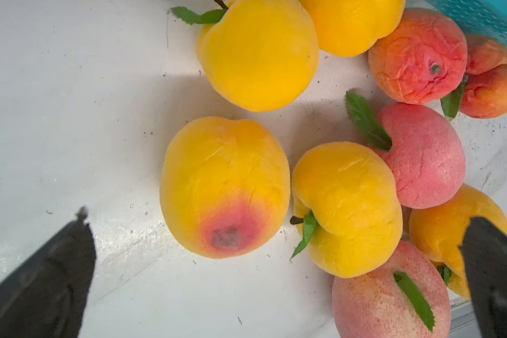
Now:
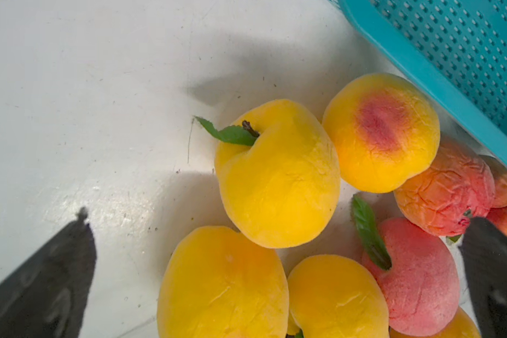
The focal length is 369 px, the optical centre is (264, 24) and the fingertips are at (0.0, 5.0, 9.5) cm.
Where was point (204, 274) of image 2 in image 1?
[196, 141]
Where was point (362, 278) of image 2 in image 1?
[363, 151]
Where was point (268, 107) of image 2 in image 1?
out of view
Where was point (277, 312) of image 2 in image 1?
[275, 167]
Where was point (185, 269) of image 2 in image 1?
[178, 142]
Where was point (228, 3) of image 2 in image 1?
out of view
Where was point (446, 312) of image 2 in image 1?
[452, 171]
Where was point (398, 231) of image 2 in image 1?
[393, 112]
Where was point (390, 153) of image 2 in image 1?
out of view
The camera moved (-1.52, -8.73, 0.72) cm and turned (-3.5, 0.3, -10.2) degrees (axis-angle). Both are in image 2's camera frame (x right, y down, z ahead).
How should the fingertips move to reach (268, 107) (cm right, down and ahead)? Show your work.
Same point in image 1: out of view, so can't triangulate
Estimated depth ~ 22.9 cm
Right of the camera ~ 0.2 cm
Down from the camera ~ 4.9 cm
From the fingertips = (right, down, depth) - fingertips = (0.2, 4.9, 22.9) - (0.0, 5.0, 9.5) = (0.2, -0.1, 13.4) cm
If I closed now, would that point be between the fingertips? no
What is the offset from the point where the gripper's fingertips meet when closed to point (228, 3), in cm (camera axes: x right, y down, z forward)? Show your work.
Same point in image 1: out of view, so can't triangulate
Estimated depth ~ 25.0 cm
Right of the camera = (x - centre x) * depth / focal length = (228 - 264) * 25.0 / 369 = -2.4 cm
Down from the camera = (y - centre y) * depth / focal length = (3 - 24) * 25.0 / 369 = -1.4 cm
From the fingertips = (right, down, depth) - fingertips = (-2.4, -1.4, 25.0) - (0.0, 5.0, 9.5) = (-2.4, -6.4, 15.5) cm
If I closed now, would that point be between the fingertips? no
